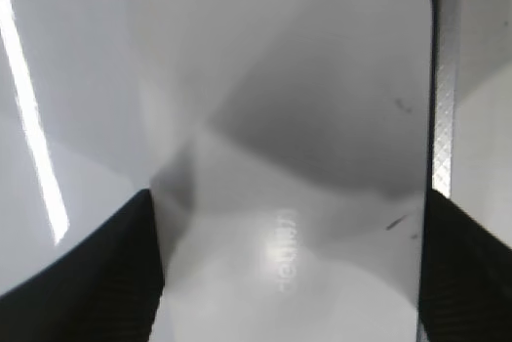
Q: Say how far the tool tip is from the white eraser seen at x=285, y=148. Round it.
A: ~3 cm
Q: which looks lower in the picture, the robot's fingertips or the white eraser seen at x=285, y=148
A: the robot's fingertips
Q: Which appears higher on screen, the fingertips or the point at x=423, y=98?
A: the point at x=423, y=98
